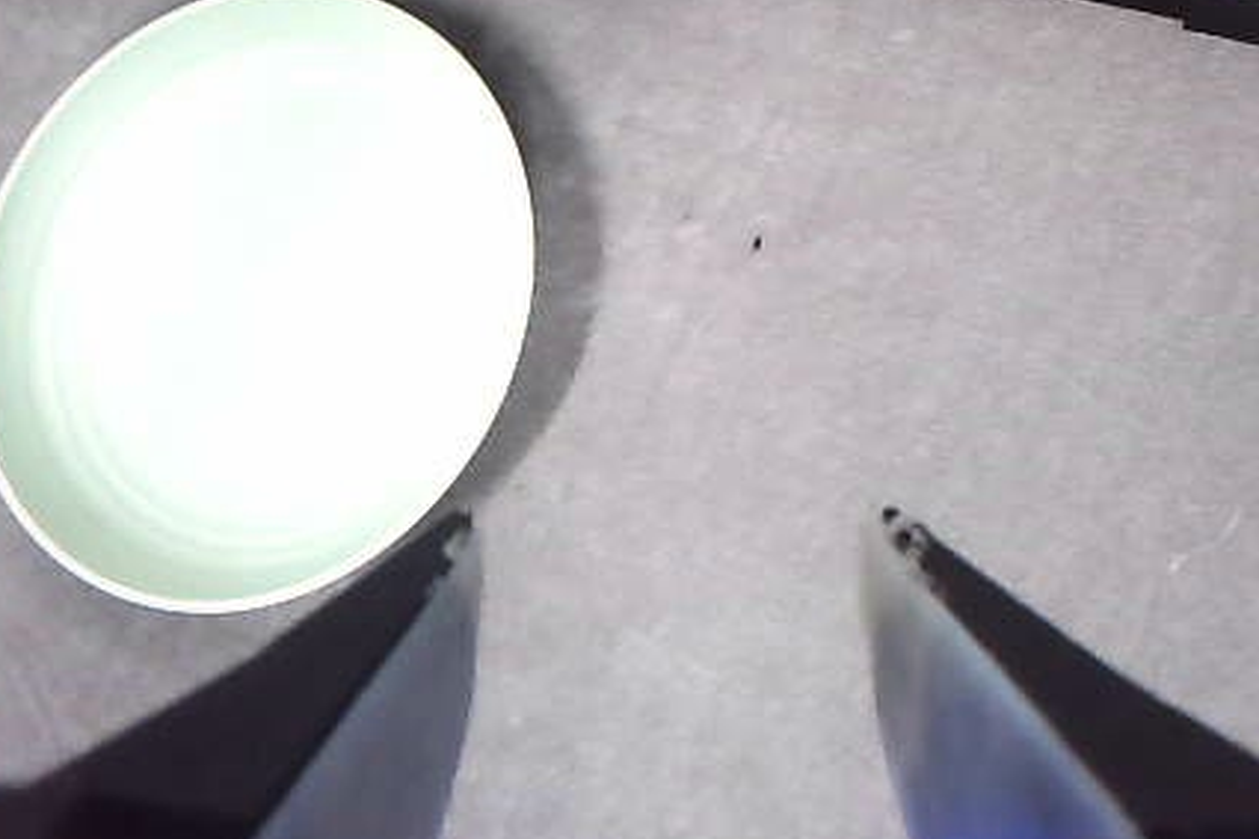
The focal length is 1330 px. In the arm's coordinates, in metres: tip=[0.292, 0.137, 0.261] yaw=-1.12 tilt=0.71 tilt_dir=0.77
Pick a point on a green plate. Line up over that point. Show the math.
Green plate: at (250, 294)
Spot straight below the gripper: (921, 644)
Offset right in the image ≈ -0.217 m
Offset up in the image ≈ 0.113 m
Image right, in the arm's axes = (cos(yaw), sin(yaw)) = (cos(-1.12), sin(-1.12)) = (0.436, -0.900)
Image up, in the arm's axes = (-sin(yaw), cos(yaw)) = (0.900, 0.436)
Move = offset right · image right + offset up · image up = -0.217 · (0.436, -0.900) + 0.113 · (0.900, 0.436) = (0.007, 0.245) m
Target = tip + move = (0.292, 0.137) + (0.007, 0.245) = (0.299, 0.382) m
Distance to move = √(0.007² + 0.245²) = 0.245 m
Lined up before the move (within 0.02 m)? 0.245 ≥ 0.02, so no
